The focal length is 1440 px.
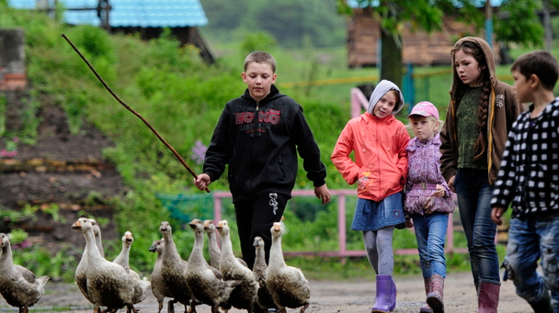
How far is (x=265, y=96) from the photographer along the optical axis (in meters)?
11.7

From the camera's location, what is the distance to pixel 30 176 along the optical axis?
24319 mm

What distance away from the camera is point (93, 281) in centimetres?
1027

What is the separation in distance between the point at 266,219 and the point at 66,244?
35.7 ft

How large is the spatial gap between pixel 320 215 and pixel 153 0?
37.0 meters

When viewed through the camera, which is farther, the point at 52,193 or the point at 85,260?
the point at 52,193

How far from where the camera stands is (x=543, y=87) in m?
8.75

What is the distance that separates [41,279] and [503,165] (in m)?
4.71

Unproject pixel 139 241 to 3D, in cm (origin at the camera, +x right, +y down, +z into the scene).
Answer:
(-214, 130, 2196)

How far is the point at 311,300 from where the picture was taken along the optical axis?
16370 millimetres

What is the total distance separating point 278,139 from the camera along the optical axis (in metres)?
11.4

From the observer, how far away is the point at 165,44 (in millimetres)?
39147

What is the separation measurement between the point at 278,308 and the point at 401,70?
19756 mm

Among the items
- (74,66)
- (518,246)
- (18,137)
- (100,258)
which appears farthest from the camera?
(74,66)

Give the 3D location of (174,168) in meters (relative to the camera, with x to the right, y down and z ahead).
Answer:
(-1.95, 0.22, 26.73)

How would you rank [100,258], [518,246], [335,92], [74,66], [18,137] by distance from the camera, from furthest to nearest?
[335,92]
[74,66]
[18,137]
[100,258]
[518,246]

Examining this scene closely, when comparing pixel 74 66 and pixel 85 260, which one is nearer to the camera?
pixel 85 260

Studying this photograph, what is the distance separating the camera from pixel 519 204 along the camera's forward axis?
342 inches

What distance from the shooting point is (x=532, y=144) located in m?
8.59

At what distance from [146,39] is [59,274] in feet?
107

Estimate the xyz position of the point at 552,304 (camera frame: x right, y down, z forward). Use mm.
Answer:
(1636, 888, 8667)

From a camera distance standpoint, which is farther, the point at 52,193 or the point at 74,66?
the point at 74,66

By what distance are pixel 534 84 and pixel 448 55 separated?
45.9m
